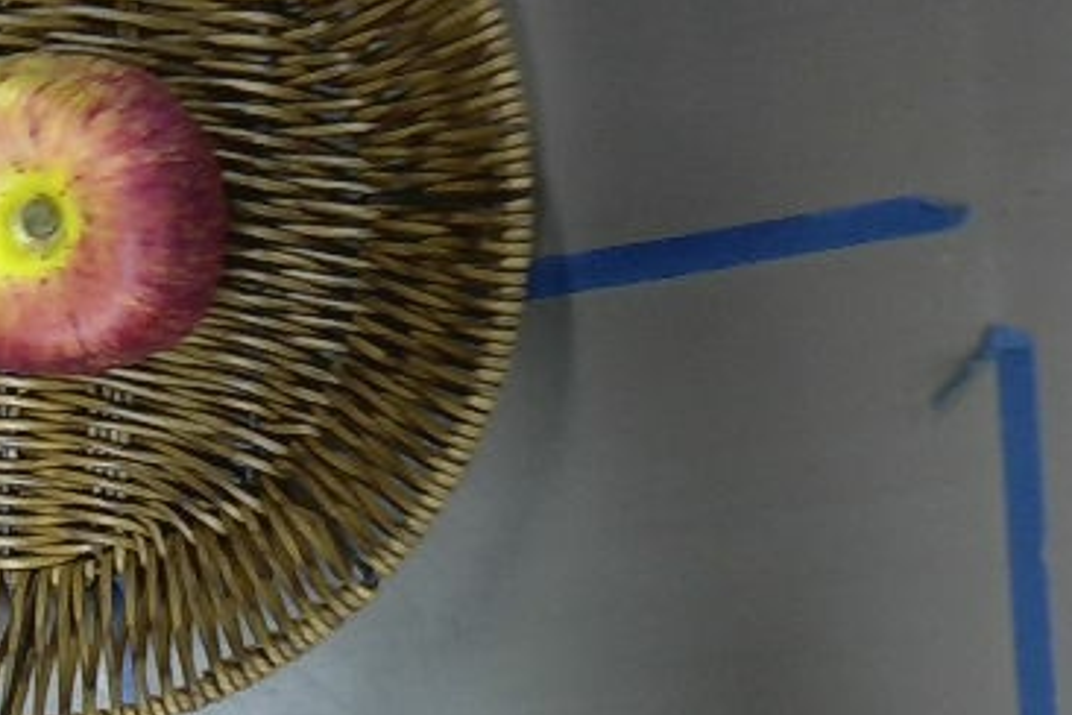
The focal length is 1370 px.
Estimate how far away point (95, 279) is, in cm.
27.5
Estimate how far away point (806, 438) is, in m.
0.351
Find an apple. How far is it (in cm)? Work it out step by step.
Pixel: (60, 180)
Opposite edges: (65, 54), (65, 373)
Span in the image = 373 − 54 = 319 px
Physical span ≈ 6.4 cm
Distance from the camera = focal length × physical span / span in the image = 1370 × 6.4 / 319 = 27.5 cm
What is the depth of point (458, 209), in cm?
31.4
